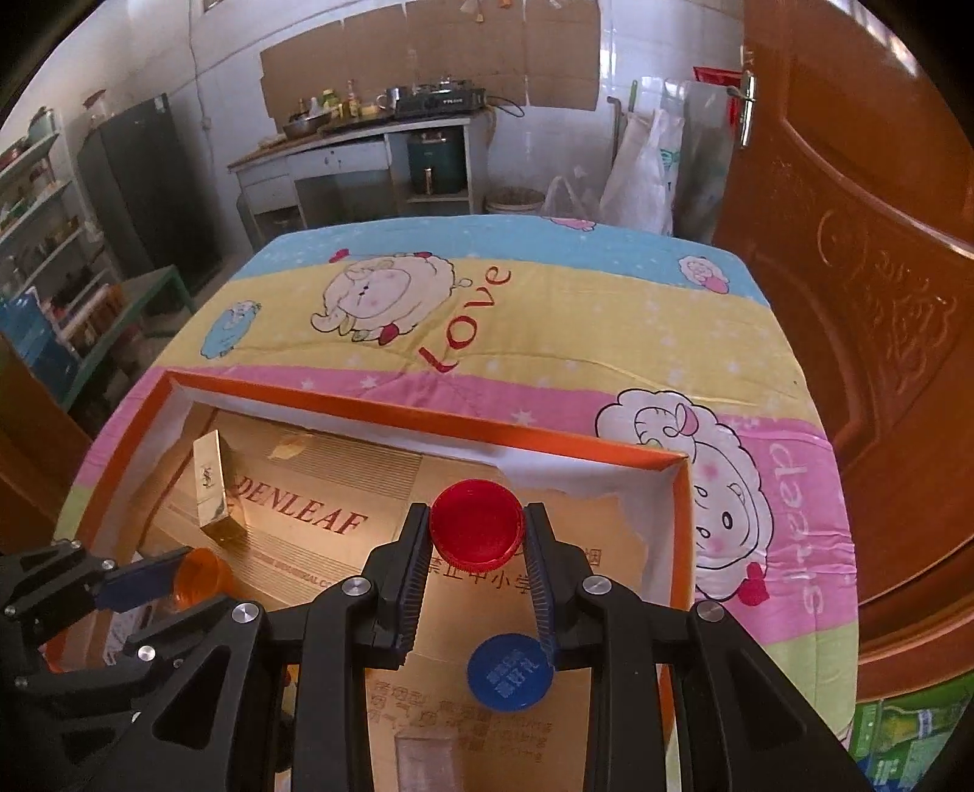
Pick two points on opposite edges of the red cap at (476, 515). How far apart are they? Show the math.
Physical size: about 3.0 cm
Opposite edges: (476, 479), (476, 572)
Size in the image = 572 - 479 = 93 px
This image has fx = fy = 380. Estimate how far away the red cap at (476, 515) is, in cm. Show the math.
Depth = focal length * physical size / size in the image = 380 * 3.0 / 93 = 12.3 cm
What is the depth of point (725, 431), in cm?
17.3
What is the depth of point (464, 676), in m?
0.11
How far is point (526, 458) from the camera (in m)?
0.15
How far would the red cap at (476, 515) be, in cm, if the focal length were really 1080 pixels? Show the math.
Depth = focal length * physical size / size in the image = 1080 * 3.0 / 93 = 34.8 cm
